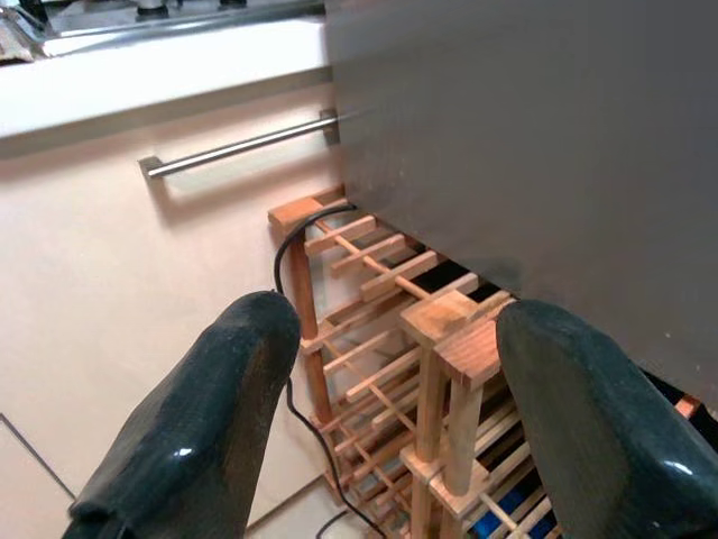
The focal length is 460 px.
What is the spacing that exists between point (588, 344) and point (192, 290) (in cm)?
41.7

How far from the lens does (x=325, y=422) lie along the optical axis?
0.673 m

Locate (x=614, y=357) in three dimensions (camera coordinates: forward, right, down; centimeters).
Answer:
(7.0, 3.9, 1.3)

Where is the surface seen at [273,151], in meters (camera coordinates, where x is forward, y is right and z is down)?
(0.421, -0.082, -0.110)

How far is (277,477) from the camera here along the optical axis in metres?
0.716

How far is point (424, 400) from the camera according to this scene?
334 millimetres

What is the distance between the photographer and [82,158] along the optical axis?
13.10 inches

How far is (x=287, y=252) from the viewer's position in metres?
0.453

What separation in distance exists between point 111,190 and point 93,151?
1.29 inches

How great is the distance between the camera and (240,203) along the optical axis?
1.406ft

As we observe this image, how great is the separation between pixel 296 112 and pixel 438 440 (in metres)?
0.310

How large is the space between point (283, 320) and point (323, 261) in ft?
1.380

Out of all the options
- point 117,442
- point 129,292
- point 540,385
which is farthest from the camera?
point 129,292

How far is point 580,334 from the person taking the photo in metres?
0.076

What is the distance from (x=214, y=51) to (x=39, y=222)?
0.184 meters

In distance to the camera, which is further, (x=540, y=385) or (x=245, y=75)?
(x=245, y=75)

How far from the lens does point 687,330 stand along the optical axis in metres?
0.230

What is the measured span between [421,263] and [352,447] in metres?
0.413

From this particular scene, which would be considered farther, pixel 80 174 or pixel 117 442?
pixel 80 174

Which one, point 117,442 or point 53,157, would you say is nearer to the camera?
point 117,442

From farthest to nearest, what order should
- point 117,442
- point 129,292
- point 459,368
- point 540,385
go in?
point 129,292 → point 459,368 → point 540,385 → point 117,442

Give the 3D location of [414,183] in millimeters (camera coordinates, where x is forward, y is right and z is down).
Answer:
(354, 41, -67)

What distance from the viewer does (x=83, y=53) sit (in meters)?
0.303
